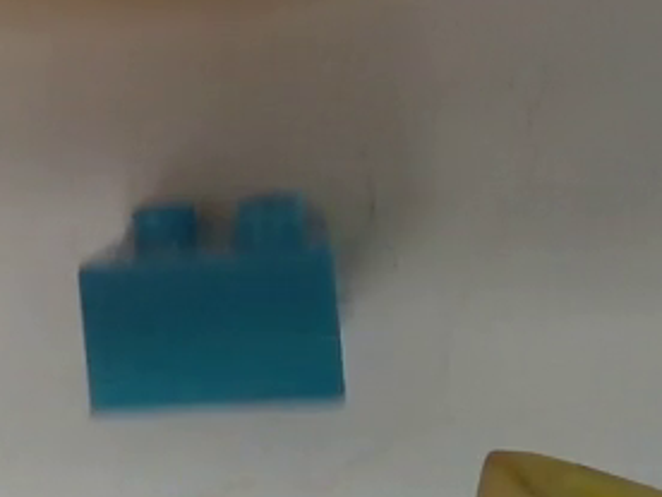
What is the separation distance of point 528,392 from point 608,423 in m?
0.012

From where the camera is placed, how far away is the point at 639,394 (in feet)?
0.497

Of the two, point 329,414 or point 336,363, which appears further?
point 329,414

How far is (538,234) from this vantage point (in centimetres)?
14.7

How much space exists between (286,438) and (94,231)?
44 mm

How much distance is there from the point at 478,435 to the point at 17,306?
0.074 metres

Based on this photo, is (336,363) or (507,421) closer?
(336,363)

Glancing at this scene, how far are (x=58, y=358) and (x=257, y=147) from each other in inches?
1.83

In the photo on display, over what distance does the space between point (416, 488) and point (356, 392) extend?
17 mm

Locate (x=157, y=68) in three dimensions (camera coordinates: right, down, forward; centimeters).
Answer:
(-2.7, -2.8, 14.2)

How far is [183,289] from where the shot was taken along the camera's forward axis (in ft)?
0.378

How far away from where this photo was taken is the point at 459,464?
0.500 feet

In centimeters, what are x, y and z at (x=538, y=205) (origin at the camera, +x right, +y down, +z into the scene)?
(3.0, -0.7, 14.7)

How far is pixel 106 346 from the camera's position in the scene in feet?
0.380

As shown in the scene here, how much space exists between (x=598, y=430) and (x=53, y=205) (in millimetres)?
89

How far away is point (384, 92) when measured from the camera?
144 millimetres

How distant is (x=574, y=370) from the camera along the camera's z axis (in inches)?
5.93

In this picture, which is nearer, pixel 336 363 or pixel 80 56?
pixel 336 363

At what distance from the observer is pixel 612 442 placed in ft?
0.500

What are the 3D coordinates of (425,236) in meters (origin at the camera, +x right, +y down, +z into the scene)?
(0.014, -0.002, 0.147)

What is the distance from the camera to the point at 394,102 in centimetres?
14.4
